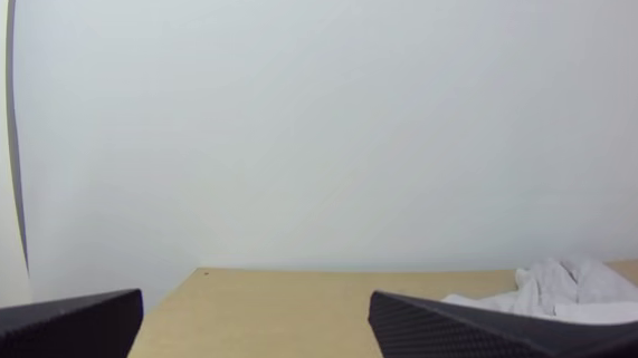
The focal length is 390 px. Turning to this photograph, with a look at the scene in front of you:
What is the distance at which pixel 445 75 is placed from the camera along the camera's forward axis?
53.5 cm

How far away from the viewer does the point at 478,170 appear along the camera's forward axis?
55.3cm

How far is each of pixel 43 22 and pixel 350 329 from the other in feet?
2.35

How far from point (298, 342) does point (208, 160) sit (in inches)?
12.27

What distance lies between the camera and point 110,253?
591 mm

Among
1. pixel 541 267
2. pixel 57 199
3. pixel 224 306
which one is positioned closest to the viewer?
pixel 224 306

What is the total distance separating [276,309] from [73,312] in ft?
1.34

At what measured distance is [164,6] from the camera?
0.53 metres

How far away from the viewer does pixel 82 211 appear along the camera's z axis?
0.58 metres

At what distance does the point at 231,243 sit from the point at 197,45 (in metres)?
0.31

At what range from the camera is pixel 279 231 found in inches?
22.58

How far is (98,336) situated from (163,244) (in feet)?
1.82

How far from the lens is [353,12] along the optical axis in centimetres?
52.5

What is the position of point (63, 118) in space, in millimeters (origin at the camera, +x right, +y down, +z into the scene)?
(-437, -113, 559)

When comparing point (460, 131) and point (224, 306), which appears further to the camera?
point (460, 131)

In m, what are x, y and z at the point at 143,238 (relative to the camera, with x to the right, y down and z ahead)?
(-0.286, 0.097, 0.584)

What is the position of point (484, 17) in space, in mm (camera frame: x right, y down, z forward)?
(261, -247, 519)

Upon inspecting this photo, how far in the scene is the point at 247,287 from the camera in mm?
520

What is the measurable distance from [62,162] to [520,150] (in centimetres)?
76.3

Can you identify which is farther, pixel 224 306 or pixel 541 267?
pixel 541 267

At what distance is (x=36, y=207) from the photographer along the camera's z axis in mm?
586

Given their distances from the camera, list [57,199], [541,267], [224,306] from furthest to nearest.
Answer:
[57,199] → [541,267] → [224,306]

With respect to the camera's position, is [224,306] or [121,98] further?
[121,98]
